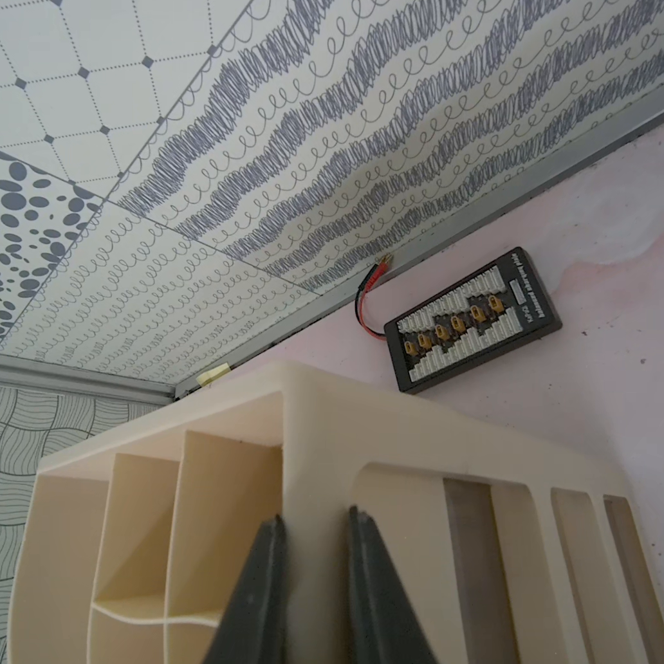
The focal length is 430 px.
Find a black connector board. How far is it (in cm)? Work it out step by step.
Position in the image: (495, 311)
Edge pixels: (390, 355), (542, 286)
Size in the image = sqrt((542 - 390)^2 + (355 - 286)^2) = 167 px
Physical size: about 14.1 cm
Distance = focal length * physical size / size in the image = 430 * 14.1 / 167 = 36.3 cm
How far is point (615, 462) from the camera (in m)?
0.28
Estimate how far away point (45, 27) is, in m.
0.26
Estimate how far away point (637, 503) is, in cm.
26.4
